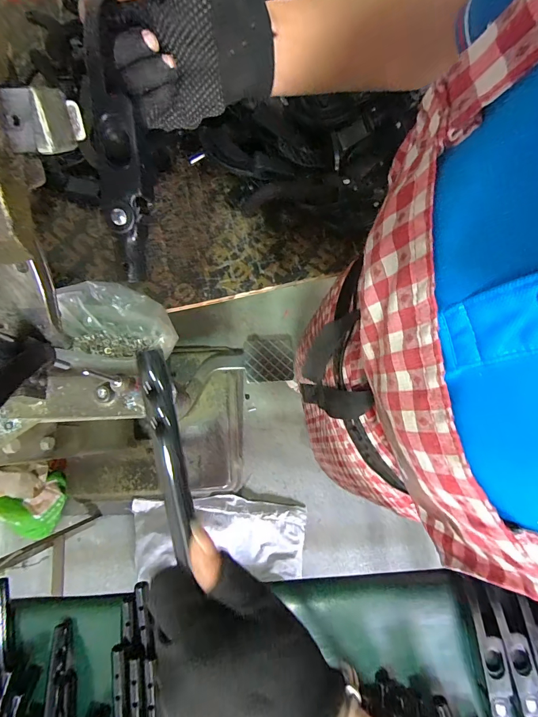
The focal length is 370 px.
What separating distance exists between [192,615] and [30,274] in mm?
189

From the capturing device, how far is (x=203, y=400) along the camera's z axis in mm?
1140

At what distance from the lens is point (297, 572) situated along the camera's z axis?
42.19 inches

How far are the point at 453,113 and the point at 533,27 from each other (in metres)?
0.03

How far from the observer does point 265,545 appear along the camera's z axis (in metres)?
1.10

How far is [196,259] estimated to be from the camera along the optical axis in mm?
559

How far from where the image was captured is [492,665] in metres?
0.38

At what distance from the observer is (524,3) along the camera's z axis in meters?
0.14

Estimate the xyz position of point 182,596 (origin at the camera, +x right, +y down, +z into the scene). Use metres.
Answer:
(-0.047, 0.130, 0.200)

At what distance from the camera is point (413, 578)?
43.1cm

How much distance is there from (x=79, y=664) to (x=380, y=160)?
75.0 centimetres

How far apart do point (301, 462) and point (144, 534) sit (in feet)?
1.72

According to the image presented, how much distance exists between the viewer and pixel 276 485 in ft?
3.87

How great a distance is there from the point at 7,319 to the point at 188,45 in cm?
22.9

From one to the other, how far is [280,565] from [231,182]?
103.2 cm

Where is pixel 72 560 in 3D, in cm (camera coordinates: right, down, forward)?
(-61.9, 63.8, 115.6)

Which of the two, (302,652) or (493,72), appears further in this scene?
(302,652)

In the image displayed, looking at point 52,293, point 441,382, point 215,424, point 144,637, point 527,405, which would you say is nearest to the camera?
point 527,405

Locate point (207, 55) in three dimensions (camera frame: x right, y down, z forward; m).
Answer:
(-0.044, -0.217, 0.262)

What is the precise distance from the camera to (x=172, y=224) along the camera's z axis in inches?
22.30

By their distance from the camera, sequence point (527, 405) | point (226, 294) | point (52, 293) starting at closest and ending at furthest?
point (527, 405) → point (52, 293) → point (226, 294)

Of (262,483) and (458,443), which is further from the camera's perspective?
(262,483)

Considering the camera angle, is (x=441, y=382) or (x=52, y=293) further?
(x=52, y=293)
